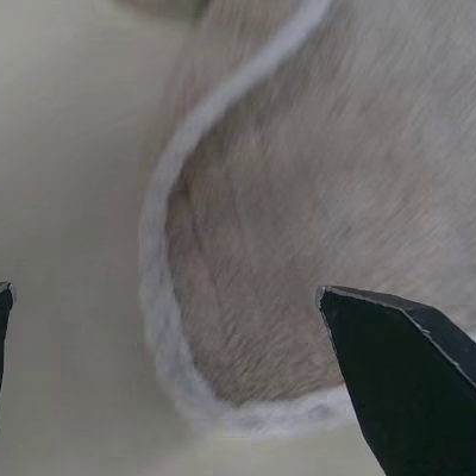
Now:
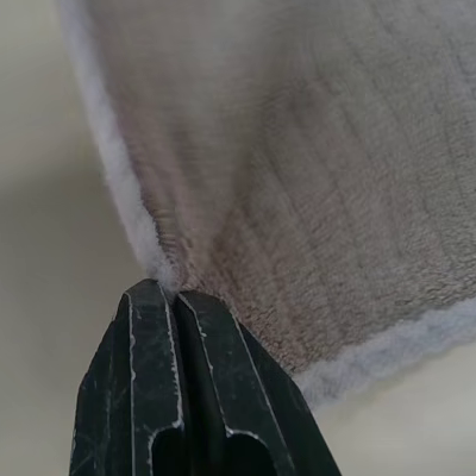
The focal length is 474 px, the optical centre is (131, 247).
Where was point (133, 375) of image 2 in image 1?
on the gripper
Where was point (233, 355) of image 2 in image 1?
on the gripper
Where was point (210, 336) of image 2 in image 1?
on the gripper
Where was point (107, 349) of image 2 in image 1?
on the gripper
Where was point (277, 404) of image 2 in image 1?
on the gripper
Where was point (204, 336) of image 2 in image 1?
on the gripper
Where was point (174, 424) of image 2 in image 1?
on the gripper
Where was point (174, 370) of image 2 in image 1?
on the gripper
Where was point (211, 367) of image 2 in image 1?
on the gripper
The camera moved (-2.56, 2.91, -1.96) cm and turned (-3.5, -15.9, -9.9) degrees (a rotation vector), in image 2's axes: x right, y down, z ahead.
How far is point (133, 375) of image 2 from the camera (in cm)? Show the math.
Match in image 1: it moves with the camera, so can't triangulate
Depth by eye ≈ 6.3 cm
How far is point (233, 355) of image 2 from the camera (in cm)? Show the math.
Match in image 1: it moves with the camera, so can't triangulate
Depth by eye ≈ 6.9 cm
